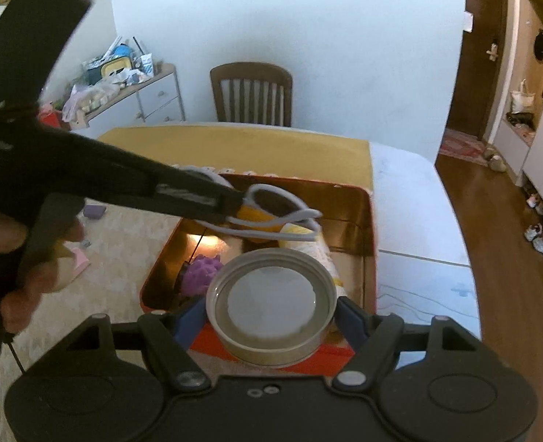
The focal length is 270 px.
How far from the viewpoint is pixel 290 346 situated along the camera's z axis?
0.368 ft

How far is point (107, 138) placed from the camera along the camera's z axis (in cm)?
59.2

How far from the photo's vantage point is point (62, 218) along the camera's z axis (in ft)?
0.35

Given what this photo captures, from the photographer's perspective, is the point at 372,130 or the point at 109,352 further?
the point at 372,130

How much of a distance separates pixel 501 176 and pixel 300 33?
2162mm

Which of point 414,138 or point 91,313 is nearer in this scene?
point 91,313

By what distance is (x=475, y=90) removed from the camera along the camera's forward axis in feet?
6.19

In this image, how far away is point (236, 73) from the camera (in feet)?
3.45

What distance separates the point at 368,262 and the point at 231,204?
15.5cm

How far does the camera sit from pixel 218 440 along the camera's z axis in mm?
36

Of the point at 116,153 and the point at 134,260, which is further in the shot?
the point at 134,260

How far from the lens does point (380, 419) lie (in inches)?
1.58

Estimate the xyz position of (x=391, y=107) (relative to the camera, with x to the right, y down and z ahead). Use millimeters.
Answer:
(517, -500, 1023)

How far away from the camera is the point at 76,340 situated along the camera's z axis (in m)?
0.06

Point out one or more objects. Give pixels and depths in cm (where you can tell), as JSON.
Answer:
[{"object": "lid", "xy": [271, 302], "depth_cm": 13.2}, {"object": "bottle", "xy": [324, 256]}, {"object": "bumpy toy", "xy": [201, 271], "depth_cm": 21.9}, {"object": "block", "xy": [94, 211], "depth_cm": 35.5}, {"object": "note", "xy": [82, 261], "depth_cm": 29.1}]

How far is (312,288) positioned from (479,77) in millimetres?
2969

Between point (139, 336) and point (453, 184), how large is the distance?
2125 millimetres

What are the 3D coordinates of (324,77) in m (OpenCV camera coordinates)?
(0.221, -0.609, 1.024)
